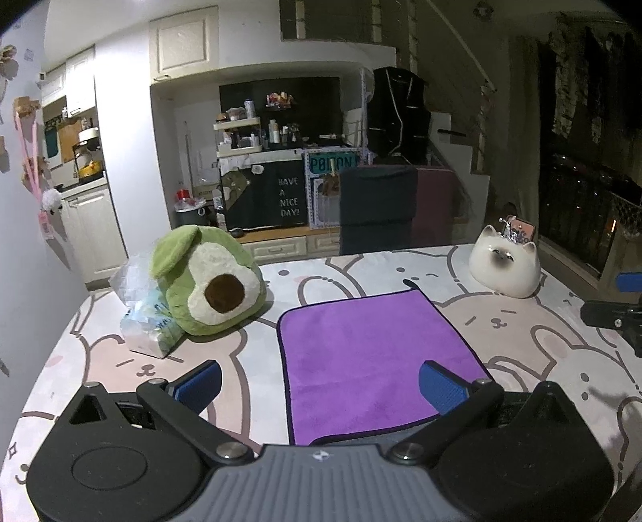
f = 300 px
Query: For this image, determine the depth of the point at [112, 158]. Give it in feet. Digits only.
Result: 5.2
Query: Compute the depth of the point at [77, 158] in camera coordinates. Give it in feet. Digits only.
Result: 5.5
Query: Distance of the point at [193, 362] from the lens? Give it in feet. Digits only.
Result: 1.4
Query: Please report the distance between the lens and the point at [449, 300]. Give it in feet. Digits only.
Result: 1.8
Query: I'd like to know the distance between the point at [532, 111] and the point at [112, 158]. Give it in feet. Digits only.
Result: 12.0
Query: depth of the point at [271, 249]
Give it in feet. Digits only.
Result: 7.3
